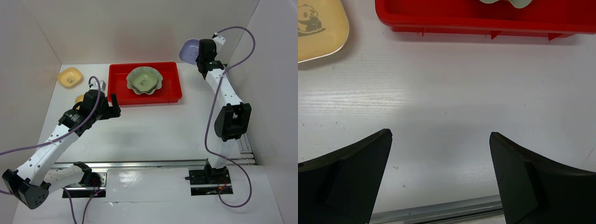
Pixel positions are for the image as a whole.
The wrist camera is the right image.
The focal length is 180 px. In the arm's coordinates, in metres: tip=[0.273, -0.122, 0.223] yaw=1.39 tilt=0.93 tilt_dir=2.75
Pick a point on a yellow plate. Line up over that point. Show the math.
Yellow plate: pixel (318, 28)
Going straight down, the gripper lands at: (415, 123)
Error right in the picture ≈ -0.165 m
Error up in the picture ≈ 0.164 m
Picture right, in the arm's axes = (cos(yaw), sin(yaw)) = (cos(1.39), sin(1.39)) = (0.180, 0.984)
Picture up, in the arm's axes = (-sin(yaw), cos(yaw)) = (-0.984, 0.180)
Move = error right × picture right + error up × picture up = -0.165 × (0.180, 0.984) + 0.164 × (-0.984, 0.180) = (-0.191, -0.133) m
Goal = tip + move = (0.273, -0.122) + (-0.191, -0.133) = (0.082, -0.255) m
Length of the move = √((-0.191)² + (-0.133)²) = 0.233 m
Already lined up (within 0.02 m)? 0.233 ≥ 0.02, so no
